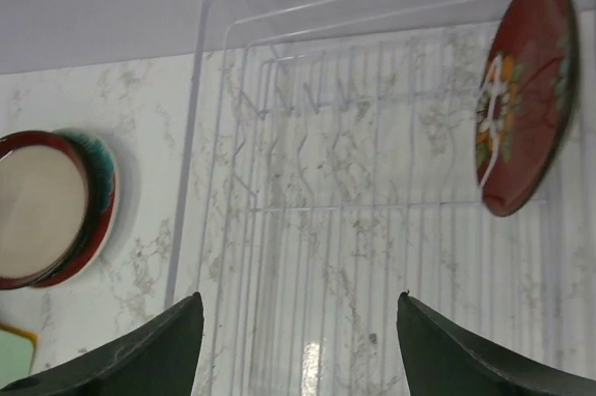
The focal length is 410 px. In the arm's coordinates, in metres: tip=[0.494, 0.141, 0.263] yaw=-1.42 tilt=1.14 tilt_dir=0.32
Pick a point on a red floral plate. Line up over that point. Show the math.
Red floral plate: pixel (529, 90)
Spot straight below the gripper: (391, 333)
Error right in the picture ~ 0.116 m
Error up in the picture ~ 0.153 m
Picture right, in the arm's axes = (cos(yaw), sin(yaw)) = (cos(-1.42), sin(-1.42)) = (0.150, -0.989)
Picture up, in the arm's axes = (-sin(yaw), cos(yaw)) = (0.989, 0.150)
Move = error right * picture right + error up * picture up = 0.116 * (0.150, -0.989) + 0.153 * (0.989, 0.150) = (0.169, -0.092) m
Target = tip + move = (0.494, 0.141) + (0.169, -0.092) = (0.663, 0.049) m
Length of the move = sqrt(0.169**2 + (-0.092)**2) = 0.192 m
Lined up to begin with (within 0.02 m)? 0.192 >= 0.02, so no
